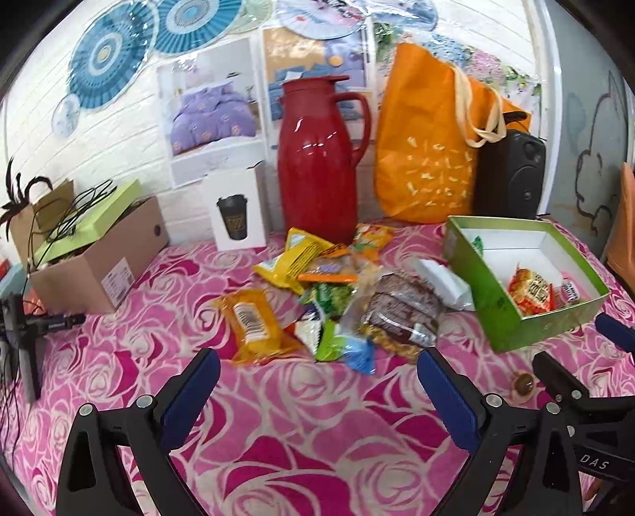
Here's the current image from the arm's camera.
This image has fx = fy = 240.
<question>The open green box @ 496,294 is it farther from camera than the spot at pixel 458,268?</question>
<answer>no</answer>
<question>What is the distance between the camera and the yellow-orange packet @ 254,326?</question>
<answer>Roughly 9.0 inches.</answer>
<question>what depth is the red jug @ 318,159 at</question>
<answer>It's 13.3 inches away.</answer>
